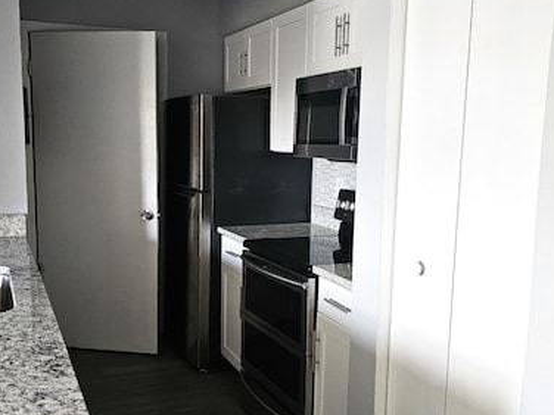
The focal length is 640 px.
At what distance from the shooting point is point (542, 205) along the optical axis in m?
1.41

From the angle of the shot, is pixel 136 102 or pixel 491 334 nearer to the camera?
pixel 491 334

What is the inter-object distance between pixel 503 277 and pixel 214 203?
2.16 meters

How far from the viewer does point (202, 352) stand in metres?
3.65

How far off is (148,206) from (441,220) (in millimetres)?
2390

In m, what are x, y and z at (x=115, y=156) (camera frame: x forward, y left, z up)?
(3.79, 0.97, 0.30)

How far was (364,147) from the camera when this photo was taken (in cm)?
204

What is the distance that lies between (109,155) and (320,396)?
2044 mm

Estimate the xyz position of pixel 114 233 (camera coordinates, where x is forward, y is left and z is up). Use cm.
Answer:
(384, 100, -16)

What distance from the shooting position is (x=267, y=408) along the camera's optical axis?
112 inches

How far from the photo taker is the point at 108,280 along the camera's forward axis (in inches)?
152

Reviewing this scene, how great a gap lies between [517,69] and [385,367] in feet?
3.17

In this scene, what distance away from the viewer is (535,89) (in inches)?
57.9

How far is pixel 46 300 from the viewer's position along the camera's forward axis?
1703mm

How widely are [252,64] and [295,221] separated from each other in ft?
3.22

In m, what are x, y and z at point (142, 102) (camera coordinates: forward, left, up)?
(3.78, 0.80, 0.62)

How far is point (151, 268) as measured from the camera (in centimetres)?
386

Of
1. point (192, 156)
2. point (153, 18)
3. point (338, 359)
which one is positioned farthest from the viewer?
point (153, 18)

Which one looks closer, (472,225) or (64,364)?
(64,364)

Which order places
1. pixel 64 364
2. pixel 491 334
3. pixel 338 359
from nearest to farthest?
pixel 64 364
pixel 491 334
pixel 338 359

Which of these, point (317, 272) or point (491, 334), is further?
point (317, 272)

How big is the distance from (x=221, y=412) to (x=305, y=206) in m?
1.28

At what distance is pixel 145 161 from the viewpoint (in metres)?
3.79
